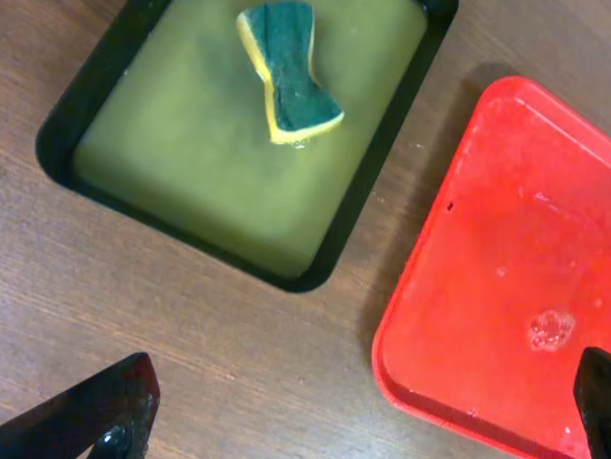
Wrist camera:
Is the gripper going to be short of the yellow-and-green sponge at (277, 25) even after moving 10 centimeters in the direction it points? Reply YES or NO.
YES
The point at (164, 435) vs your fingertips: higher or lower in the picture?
lower
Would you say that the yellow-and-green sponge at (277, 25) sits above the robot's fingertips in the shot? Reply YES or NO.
YES
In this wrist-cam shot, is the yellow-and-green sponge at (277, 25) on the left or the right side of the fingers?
left
